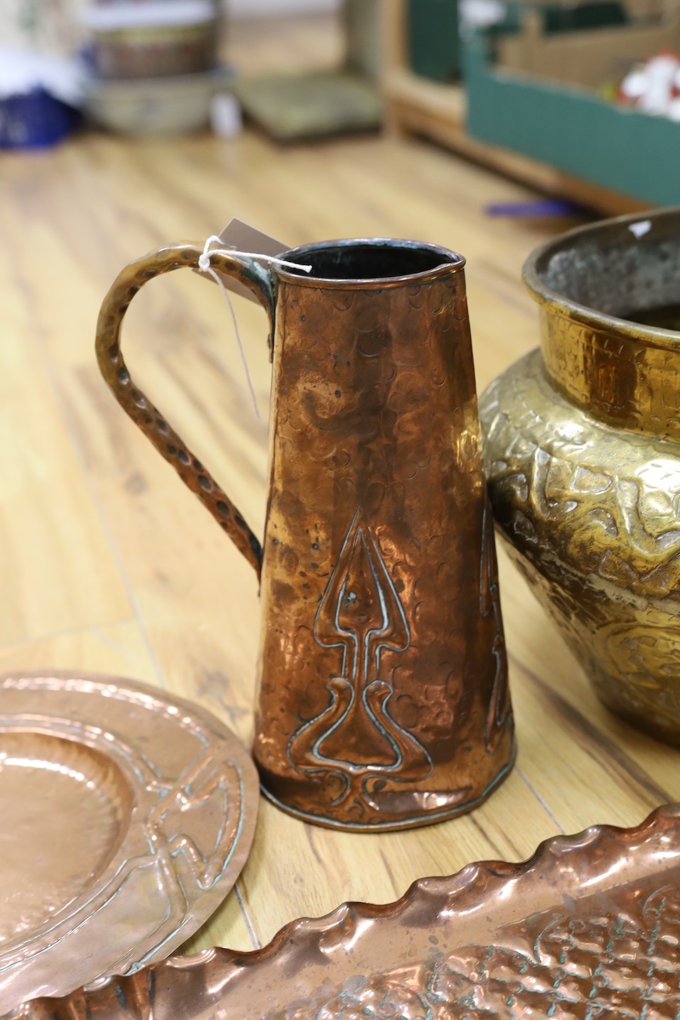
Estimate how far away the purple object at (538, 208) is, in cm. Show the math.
Endpoints: (484, 210), (577, 207)
Physical size ≈ 15.6 cm
Apparent size = √((577 − 484)² + (210 − 207)²) = 93 px
Focal length ≈ 1060 px
Distance from the camera = focal length × physical size / apparent size = 1060 × 15.6 / 93 = 177.8 cm
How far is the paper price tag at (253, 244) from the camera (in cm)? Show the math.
Endpoints: (229, 221), (287, 251)
Physical size ≈ 3.3 cm
Apparent size = √((287 − 229)² + (251 − 221)²) = 65 px
Distance from the camera = focal length × physical size / apparent size = 1060 × 3.3 / 65 = 53.8 cm
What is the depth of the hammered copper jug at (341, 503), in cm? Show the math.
Endpoints: (300, 246), (364, 829)
Physical size ≈ 29.8 cm
Apparent size = √((364 − 300)² + (829 − 246)²) = 587 px
Distance from the camera = focal length × physical size / apparent size = 1060 × 29.8 / 587 = 53.8 cm
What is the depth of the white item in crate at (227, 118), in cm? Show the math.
Endpoints: (225, 92), (225, 139)
Physical size ≈ 11.5 cm
Apparent size = 139 − 92 = 47 px
Distance from the camera = focal length × physical size / apparent size = 1060 × 11.5 / 47 = 259.4 cm
